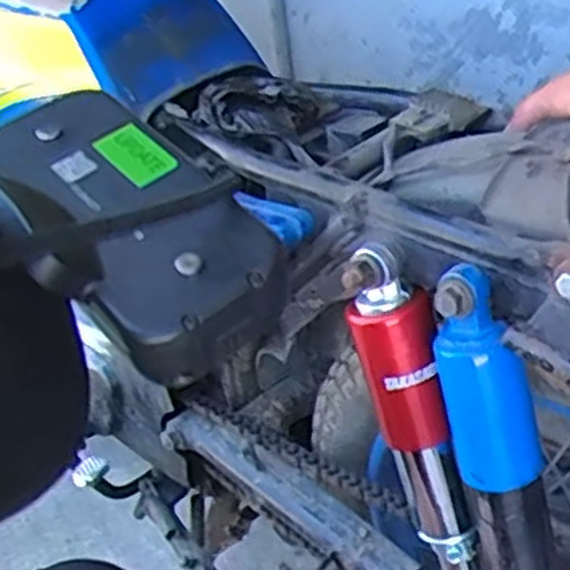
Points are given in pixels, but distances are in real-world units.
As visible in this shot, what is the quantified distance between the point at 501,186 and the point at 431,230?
0.05 m

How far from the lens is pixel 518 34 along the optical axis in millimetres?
917

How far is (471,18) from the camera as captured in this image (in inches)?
37.66

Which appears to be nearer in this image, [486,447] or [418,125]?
[486,447]

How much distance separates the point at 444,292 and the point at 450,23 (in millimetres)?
559

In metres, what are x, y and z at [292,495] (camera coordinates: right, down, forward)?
(0.007, 0.193, 0.803)

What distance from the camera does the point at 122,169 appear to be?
0.25m

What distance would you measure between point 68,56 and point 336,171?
352mm

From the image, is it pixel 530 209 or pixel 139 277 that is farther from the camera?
pixel 530 209

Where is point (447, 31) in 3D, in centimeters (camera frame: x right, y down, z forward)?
(18.7, -29.2, 98.7)

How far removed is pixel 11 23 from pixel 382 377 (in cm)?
49.1

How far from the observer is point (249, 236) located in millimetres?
232

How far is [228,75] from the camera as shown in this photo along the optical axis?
78.1cm

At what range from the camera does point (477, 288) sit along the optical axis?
52.1 cm

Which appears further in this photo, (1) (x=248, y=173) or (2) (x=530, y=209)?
(1) (x=248, y=173)

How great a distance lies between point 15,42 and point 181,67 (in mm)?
190

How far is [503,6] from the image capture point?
3.001 feet

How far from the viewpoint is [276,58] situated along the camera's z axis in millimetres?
1166

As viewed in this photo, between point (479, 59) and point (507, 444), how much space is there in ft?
1.82

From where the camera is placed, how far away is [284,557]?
120.7 centimetres

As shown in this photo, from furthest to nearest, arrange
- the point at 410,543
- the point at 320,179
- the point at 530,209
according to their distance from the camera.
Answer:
the point at 410,543 → the point at 320,179 → the point at 530,209

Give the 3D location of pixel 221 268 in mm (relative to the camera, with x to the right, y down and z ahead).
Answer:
(-16, -4, 226)

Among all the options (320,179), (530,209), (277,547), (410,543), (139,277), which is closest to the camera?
(139,277)
